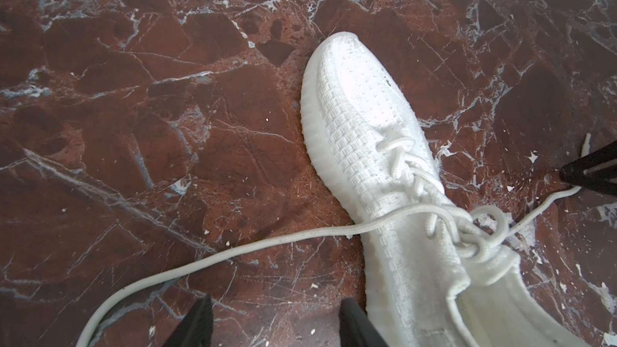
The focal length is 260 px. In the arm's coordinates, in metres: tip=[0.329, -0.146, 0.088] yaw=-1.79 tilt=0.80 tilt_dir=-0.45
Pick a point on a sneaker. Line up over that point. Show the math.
Sneaker: at (368, 143)
Spot straight below the gripper: (243, 290)
Gap right in the picture ≈ 0.071 m
Gap up in the picture ≈ 0.082 m
Picture right, in the arm's axes = (cos(yaw), sin(yaw)) = (cos(-1.79), sin(-1.79)) = (-0.217, -0.976)
Picture up, in the arm's axes = (-sin(yaw), cos(yaw)) = (0.976, -0.217)
Move = gap right × picture right + gap up × picture up = 0.071 × (-0.217, -0.976) + 0.082 × (0.976, -0.217) = (0.065, -0.087) m
Target = tip + move = (0.329, -0.146) + (0.065, -0.087) = (0.394, -0.233) m
Distance to move = √(0.065² + (-0.087)²) = 0.109 m
Lined up before the move (within 0.02 m)? 0.109 ≥ 0.02, so no
